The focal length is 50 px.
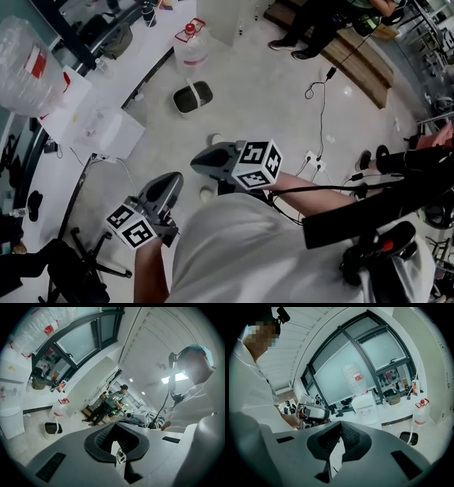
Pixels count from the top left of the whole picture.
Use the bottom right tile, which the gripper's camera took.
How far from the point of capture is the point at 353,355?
1.00m

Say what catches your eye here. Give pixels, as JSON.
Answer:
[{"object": "container", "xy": [420, 414]}, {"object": "water dispenser", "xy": [364, 409]}]

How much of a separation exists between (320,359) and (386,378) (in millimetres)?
2022

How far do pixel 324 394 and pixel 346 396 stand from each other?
2.900ft

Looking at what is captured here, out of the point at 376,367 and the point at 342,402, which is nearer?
the point at 376,367

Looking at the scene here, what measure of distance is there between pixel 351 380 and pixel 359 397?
25.5cm

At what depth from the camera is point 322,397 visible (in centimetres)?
190.0

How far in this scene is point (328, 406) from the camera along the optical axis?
1.96 meters

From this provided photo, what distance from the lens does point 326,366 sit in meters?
1.44

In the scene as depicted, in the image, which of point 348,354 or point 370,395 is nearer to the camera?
point 370,395

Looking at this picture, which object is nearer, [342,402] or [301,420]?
[301,420]

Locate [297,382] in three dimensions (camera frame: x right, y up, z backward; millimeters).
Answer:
(-2220, 727, -2178)

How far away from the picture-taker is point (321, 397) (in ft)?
6.20

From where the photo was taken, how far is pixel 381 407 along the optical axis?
3.153ft

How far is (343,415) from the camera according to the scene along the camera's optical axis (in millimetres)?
1534

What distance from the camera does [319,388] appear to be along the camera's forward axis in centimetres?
187.0

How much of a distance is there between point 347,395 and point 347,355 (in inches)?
39.75

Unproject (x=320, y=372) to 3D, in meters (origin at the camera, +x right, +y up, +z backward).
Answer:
(-0.744, 0.824, -1.639)
